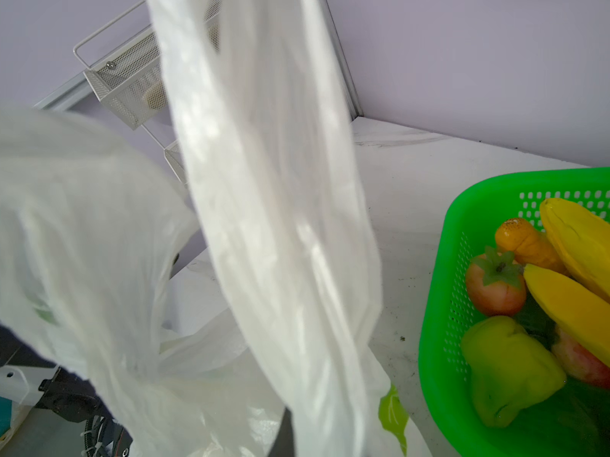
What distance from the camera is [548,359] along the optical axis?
20.3 cm

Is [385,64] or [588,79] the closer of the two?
[588,79]

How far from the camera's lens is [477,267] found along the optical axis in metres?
0.26

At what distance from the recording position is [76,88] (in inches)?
18.89

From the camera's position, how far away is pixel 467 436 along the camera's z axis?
0.18 m

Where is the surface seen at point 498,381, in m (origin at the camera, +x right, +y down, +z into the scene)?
(0.164, 0.121, 0.214)

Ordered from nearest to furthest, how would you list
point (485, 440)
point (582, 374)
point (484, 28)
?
point (485, 440), point (582, 374), point (484, 28)

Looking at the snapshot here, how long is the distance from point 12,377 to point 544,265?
0.64m

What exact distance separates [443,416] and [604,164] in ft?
1.34

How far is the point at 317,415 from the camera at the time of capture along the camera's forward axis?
6.5 centimetres

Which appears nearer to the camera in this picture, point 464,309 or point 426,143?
point 464,309

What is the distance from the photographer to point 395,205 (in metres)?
0.47

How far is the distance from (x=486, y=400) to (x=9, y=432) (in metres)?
0.90

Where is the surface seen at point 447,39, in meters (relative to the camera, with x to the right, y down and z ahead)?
(0.237, -0.294, 0.409)

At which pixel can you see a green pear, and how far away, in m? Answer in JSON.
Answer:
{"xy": [507, 368], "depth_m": 0.210}

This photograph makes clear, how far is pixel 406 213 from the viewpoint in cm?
44.3

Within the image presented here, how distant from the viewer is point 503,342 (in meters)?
0.22

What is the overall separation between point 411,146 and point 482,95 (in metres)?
0.15
